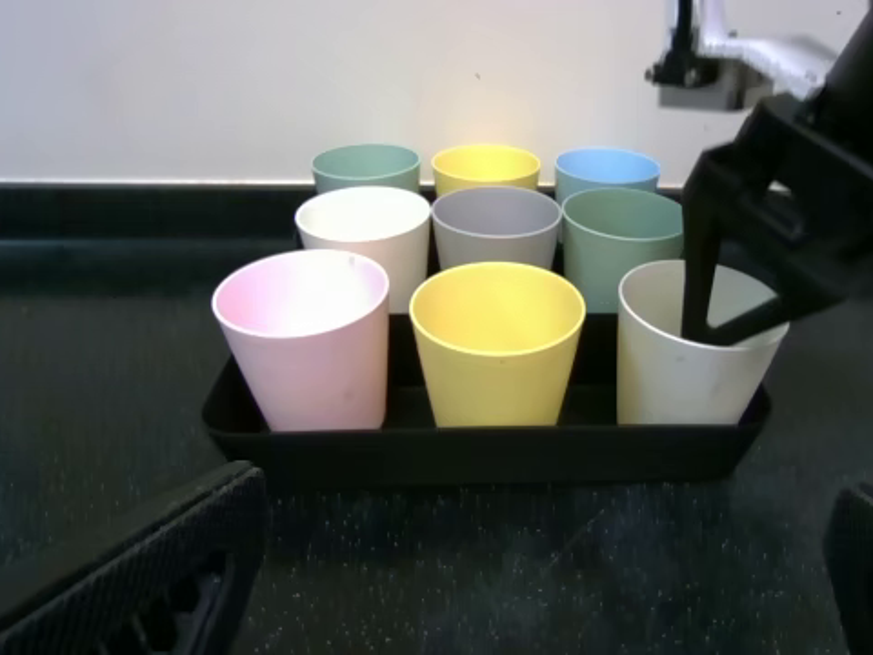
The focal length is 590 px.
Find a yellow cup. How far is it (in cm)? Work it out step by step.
Location: (499, 310)
Endpoints: (496, 262), (499, 424)
Apparent span = √((499 - 496)² + (424 - 262)²) = 162 px
True span ≈ 7.7 cm
Distance from the camera = focal length · true span / apparent span = 590 · 7.7 / 162 = 28.0 cm
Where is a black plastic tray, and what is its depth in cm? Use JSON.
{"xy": [410, 453], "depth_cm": 26.6}
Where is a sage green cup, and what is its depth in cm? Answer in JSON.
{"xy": [624, 221], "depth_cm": 37.7}
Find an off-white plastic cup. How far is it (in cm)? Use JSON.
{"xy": [688, 382], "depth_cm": 25.3}
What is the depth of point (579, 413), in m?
0.33
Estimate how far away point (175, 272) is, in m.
0.44
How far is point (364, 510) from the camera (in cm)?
27.3
